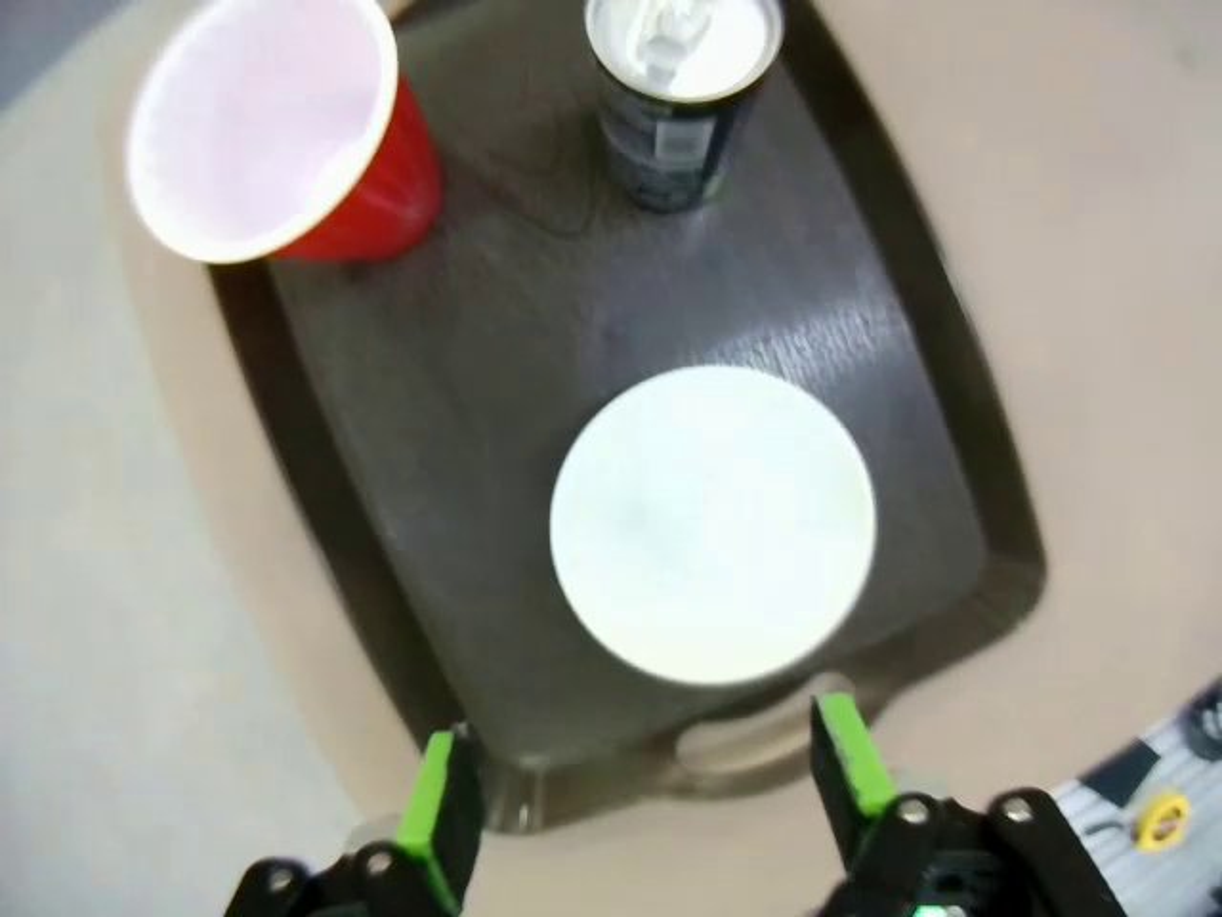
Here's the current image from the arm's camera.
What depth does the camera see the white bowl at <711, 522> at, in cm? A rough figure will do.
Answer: The depth is 24 centimeters.
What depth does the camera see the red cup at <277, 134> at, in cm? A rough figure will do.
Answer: The depth is 21 centimeters.
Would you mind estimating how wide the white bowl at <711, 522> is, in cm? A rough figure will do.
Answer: Looks like 11 centimeters.
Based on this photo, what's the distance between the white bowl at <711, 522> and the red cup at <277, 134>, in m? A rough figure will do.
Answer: About 0.21 meters apart.
